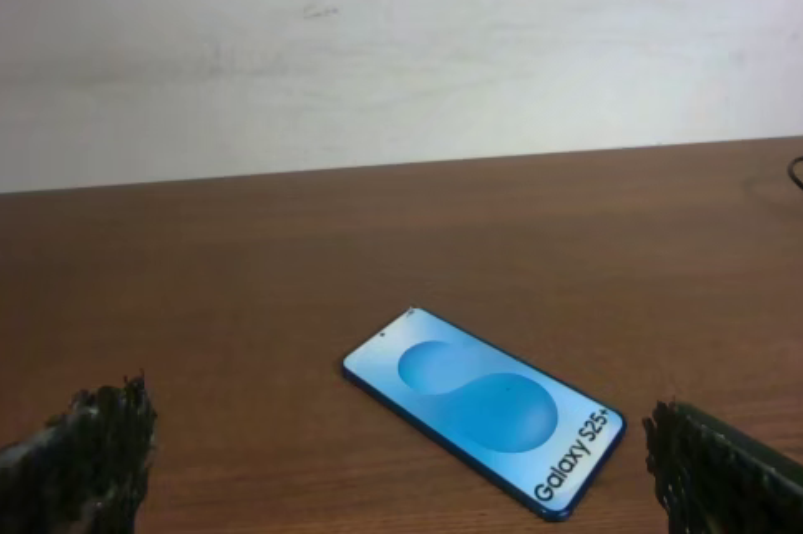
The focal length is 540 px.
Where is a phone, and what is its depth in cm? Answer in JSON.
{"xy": [526, 428], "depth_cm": 29.1}
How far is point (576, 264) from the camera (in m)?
0.435
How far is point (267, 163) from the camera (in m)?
0.623
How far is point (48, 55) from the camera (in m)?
0.550
